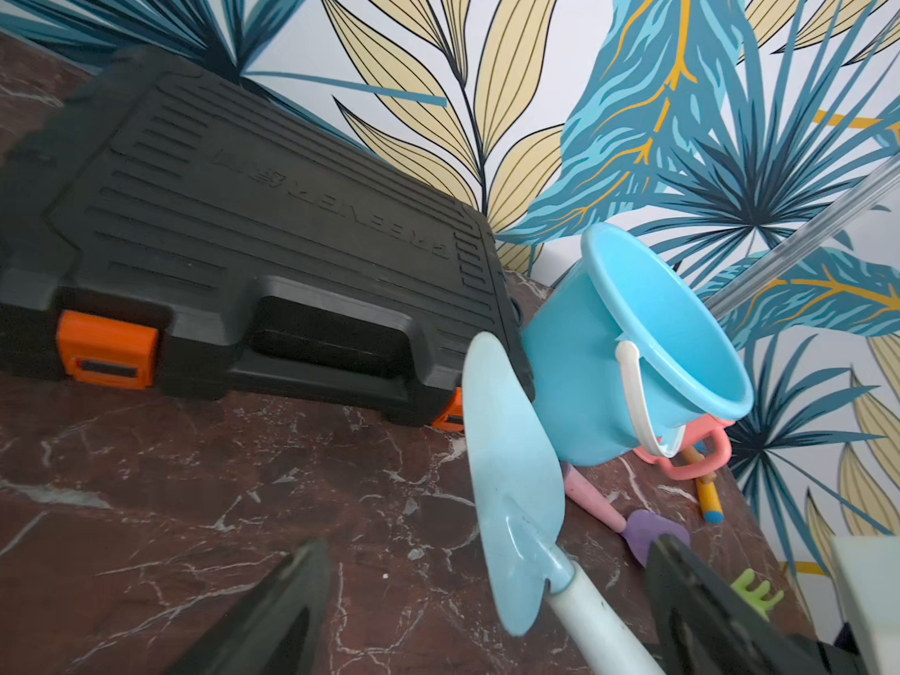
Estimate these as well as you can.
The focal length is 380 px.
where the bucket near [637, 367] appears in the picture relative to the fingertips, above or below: above
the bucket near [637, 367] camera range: 28.4 cm
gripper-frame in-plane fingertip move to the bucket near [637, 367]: right: 11.2 cm / down: 6.0 cm
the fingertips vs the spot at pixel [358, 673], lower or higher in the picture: higher
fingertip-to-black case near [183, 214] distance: 27.1 cm
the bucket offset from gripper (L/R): right: 11.2 cm
